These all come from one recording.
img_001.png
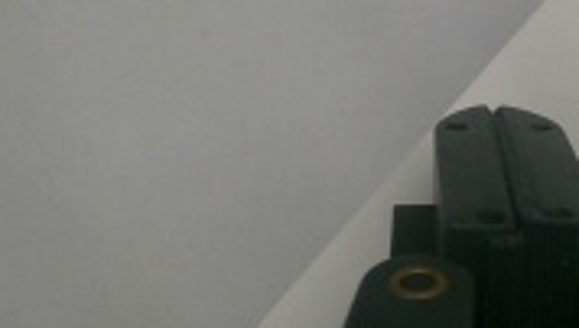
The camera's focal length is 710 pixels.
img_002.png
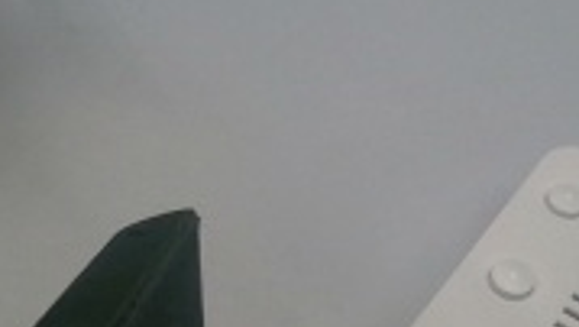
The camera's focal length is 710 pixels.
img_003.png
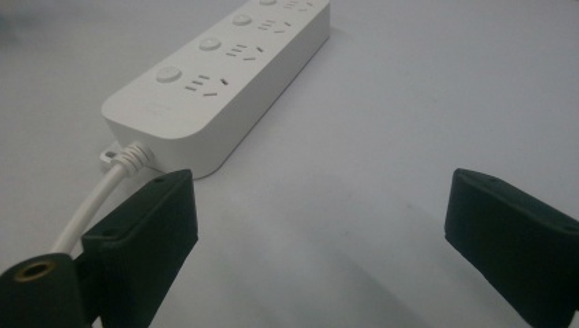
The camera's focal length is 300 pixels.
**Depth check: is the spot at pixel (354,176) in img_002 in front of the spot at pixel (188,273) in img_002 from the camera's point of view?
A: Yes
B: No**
B

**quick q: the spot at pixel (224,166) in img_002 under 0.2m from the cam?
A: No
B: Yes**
A

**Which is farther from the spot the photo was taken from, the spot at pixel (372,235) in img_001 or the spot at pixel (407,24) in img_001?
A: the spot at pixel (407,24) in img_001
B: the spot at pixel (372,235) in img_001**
A

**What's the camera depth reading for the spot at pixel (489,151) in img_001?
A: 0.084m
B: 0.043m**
A

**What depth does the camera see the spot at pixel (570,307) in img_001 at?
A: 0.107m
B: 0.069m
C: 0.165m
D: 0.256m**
B

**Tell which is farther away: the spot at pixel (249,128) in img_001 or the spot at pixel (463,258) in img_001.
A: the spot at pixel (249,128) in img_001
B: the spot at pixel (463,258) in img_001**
A

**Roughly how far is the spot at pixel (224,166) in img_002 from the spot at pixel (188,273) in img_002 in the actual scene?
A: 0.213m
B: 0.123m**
A

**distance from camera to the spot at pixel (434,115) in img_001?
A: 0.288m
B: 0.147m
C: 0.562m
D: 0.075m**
B

